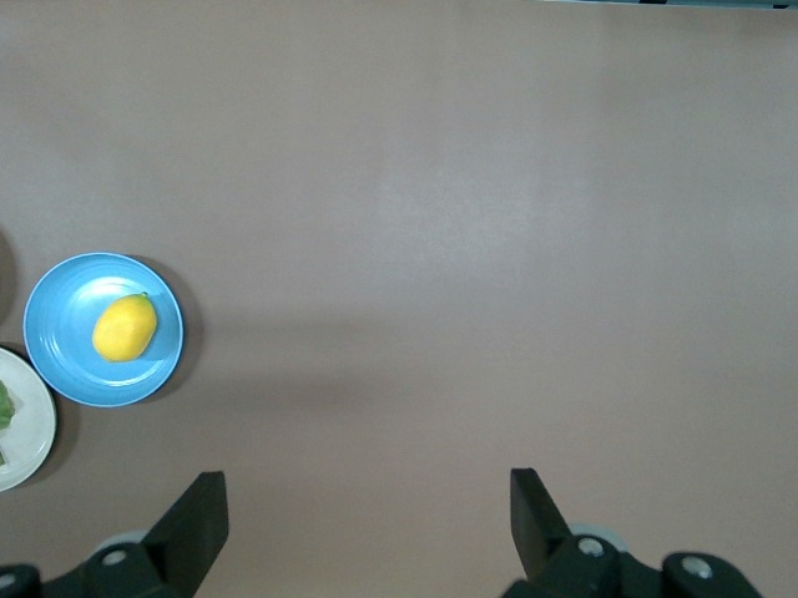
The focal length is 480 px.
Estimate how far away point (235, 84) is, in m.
0.619
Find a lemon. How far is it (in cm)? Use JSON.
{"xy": [122, 333], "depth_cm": 57.6}
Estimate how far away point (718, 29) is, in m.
0.628
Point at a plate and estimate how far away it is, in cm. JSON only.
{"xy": [70, 298], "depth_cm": 61.8}
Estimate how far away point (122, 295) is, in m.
0.624
